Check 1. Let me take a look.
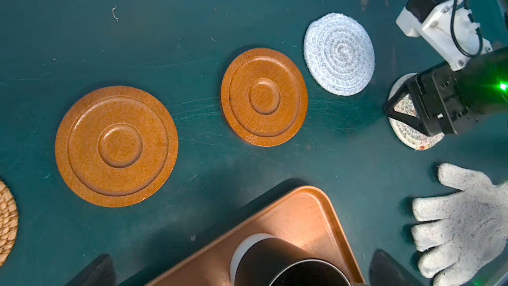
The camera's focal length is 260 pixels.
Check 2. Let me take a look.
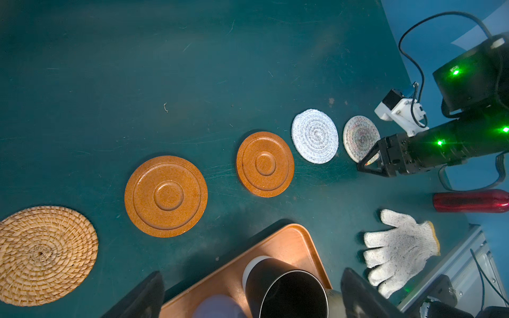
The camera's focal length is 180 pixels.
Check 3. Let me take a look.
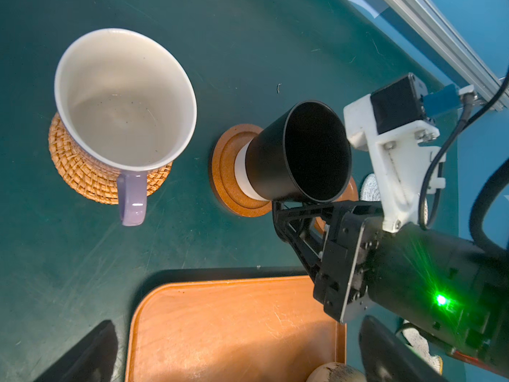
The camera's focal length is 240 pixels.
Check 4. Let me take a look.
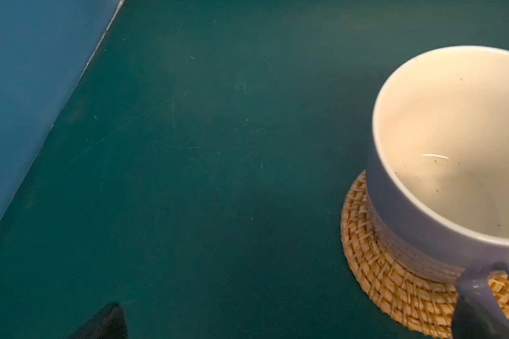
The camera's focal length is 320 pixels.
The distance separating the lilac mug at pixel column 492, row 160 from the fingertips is 0.14 m.
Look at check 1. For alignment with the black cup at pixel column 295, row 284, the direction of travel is right.
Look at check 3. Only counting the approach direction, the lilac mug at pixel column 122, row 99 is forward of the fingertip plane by 0.18 m.
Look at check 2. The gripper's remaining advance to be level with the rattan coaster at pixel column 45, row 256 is 0.09 m.
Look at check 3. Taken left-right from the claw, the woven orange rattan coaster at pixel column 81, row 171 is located 0.13 m to the left.
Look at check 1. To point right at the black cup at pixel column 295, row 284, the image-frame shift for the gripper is down.
